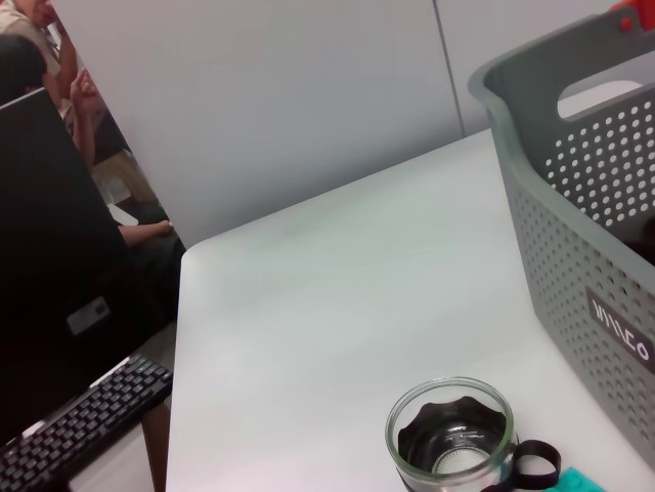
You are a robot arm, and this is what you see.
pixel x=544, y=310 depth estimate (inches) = 17.2
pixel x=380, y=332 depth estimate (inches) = 20.8
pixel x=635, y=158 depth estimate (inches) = 18.8
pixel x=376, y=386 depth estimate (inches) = 18.8
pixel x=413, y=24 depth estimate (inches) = 29.1
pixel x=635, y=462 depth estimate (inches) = 14.0
